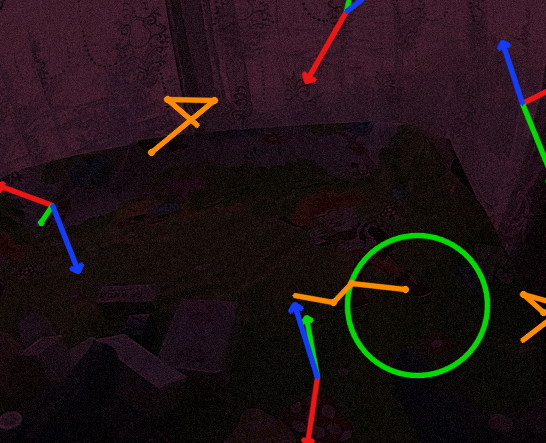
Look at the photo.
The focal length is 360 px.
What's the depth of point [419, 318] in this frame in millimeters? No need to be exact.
367

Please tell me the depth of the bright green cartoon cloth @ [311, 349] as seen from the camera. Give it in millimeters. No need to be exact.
347

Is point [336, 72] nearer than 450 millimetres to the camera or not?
no

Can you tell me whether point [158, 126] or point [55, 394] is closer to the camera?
point [55, 394]

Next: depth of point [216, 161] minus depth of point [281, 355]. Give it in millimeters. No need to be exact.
346

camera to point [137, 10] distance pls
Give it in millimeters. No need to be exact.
636

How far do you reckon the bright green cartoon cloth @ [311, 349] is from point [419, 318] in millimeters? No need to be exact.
129

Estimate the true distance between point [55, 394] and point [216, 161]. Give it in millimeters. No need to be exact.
641

